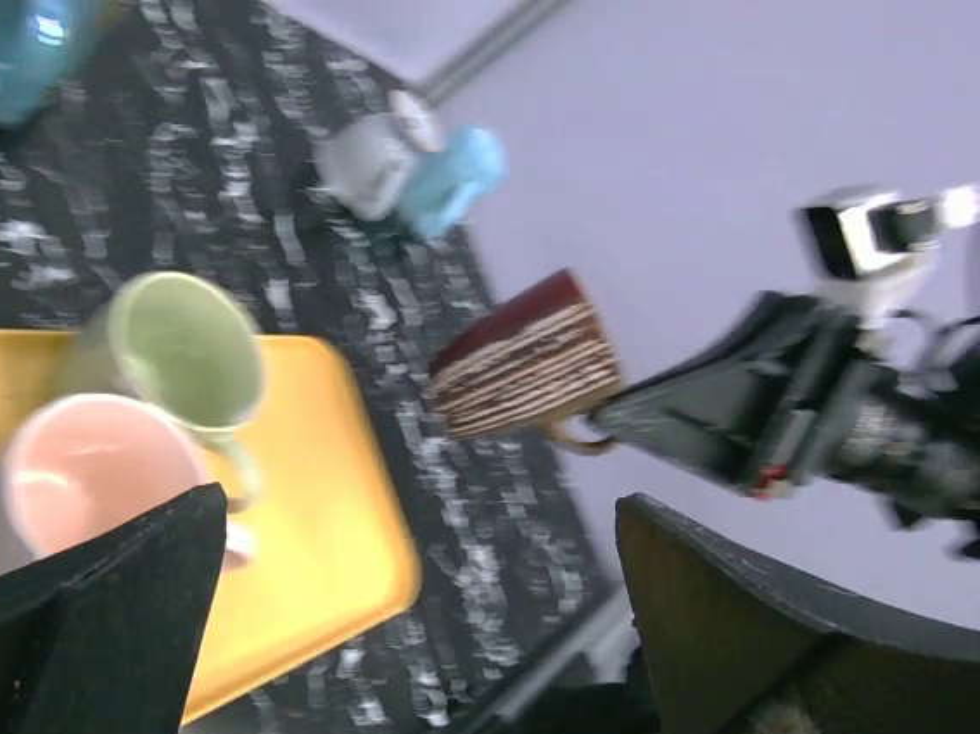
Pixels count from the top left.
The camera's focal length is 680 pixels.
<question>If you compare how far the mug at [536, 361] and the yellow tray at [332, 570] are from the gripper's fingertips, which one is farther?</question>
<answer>The yellow tray</answer>
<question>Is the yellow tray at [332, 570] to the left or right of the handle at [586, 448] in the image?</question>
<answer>Left</answer>
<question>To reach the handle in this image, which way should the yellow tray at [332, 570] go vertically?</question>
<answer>Up</answer>
